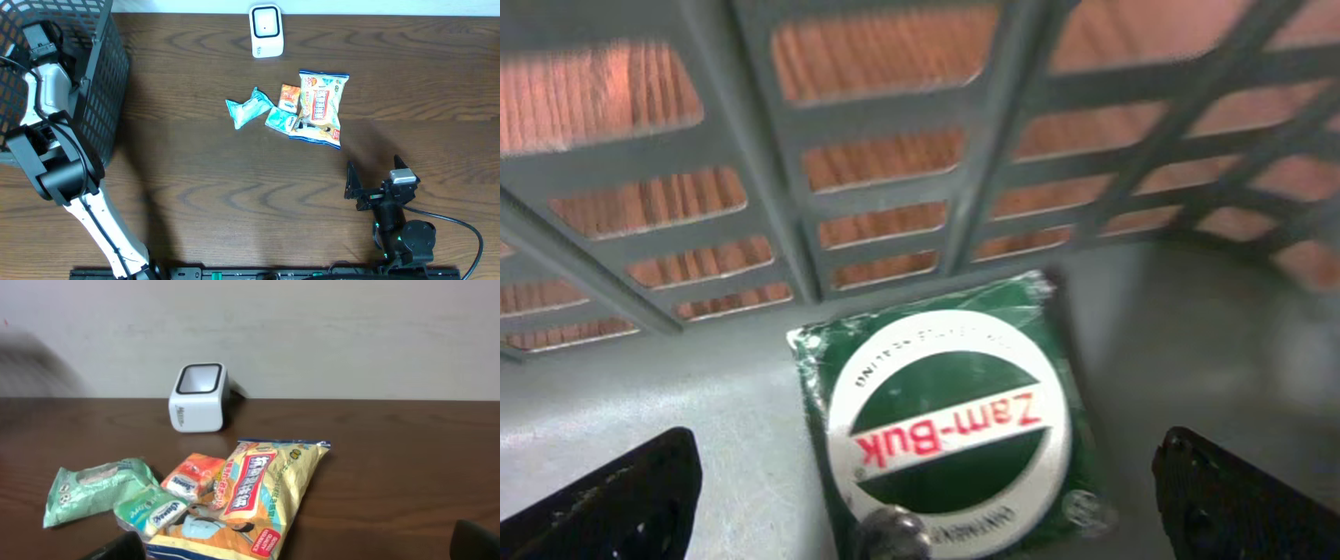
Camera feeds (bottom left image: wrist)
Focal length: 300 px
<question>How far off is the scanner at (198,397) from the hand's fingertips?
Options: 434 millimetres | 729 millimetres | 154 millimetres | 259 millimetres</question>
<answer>434 millimetres</answer>
